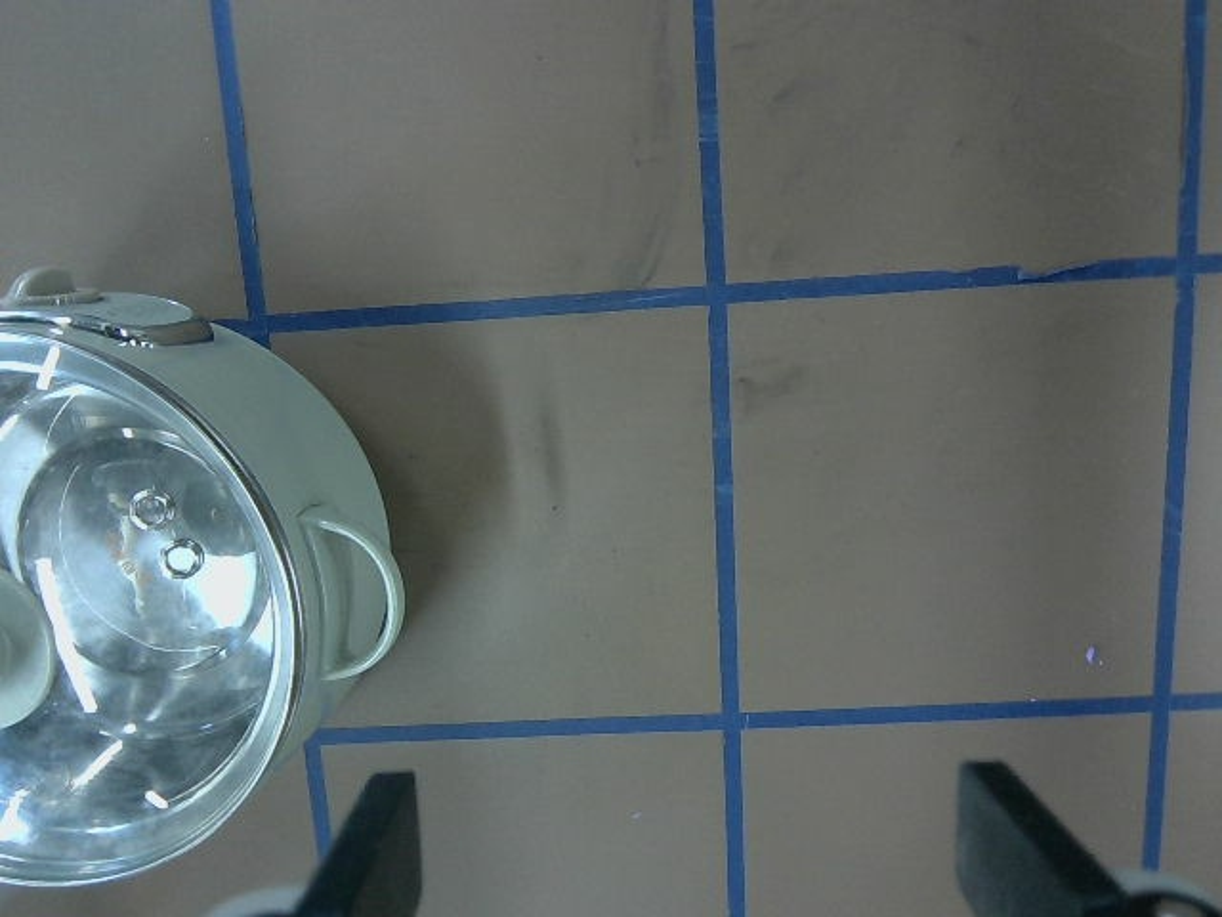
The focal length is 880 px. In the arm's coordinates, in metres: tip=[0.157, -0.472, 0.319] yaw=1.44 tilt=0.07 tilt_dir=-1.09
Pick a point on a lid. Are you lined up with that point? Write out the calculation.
Lid: pixel (146, 591)
Where the gripper would land: (671, 486)
Offset right in the picture ≈ -0.264 m
Offset up in the picture ≈ -0.040 m
Picture right, in the arm's axes = (cos(yaw), sin(yaw)) = (cos(1.44), sin(1.44)) = (0.130, 0.991)
Picture up, in the arm's axes = (-sin(yaw), cos(yaw)) = (-0.991, 0.130)
Move = offset right × picture right + offset up × picture up = -0.264 × (0.130, 0.991) + (-0.040) × (-0.991, 0.130) = (0.005, -0.267) m
New position = tip + move = (0.157, -0.472) + (0.005, -0.267) = (0.162, -0.739) m
Length of the move = √(0.005² + (-0.267)²) = 0.267 m
Lined up (within 0.02 m)? 0.267 ≥ 0.02, so no
